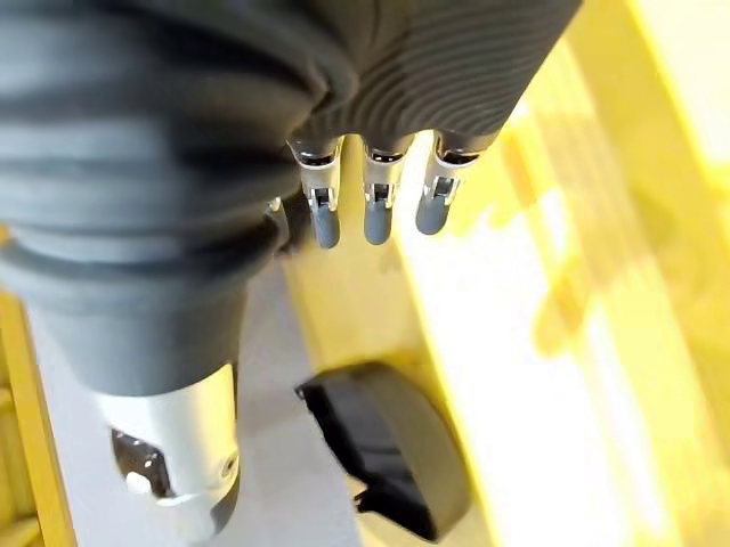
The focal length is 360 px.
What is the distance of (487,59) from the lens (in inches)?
2.80

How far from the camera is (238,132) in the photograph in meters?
0.049

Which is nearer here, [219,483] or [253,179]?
[253,179]

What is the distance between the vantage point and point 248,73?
0.045 metres

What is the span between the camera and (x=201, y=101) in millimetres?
43

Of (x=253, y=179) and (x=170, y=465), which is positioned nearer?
(x=253, y=179)

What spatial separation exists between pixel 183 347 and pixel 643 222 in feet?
0.579

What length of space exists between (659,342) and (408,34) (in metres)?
0.164

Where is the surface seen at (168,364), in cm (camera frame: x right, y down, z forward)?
(-3.0, 1.2, 6.1)

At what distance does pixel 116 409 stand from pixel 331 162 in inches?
4.27

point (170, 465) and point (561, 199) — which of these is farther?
point (561, 199)

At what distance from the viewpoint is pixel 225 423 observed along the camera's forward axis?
0.076m

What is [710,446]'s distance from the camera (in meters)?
0.145

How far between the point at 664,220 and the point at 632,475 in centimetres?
12.0

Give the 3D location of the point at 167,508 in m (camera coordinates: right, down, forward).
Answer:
(-0.039, 0.047, 0.078)

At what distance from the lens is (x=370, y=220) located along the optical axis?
17.0 cm

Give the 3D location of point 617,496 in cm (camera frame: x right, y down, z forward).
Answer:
(13.4, 10.2, 17.8)

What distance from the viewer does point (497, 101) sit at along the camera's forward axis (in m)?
0.086

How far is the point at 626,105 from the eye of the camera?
143mm

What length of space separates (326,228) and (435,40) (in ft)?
0.387

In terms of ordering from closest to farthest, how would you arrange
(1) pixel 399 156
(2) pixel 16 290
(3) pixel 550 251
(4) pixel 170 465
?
(2) pixel 16 290
(4) pixel 170 465
(1) pixel 399 156
(3) pixel 550 251

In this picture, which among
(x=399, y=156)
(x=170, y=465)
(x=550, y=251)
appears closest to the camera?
(x=170, y=465)

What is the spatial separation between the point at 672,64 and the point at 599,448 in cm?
17.0
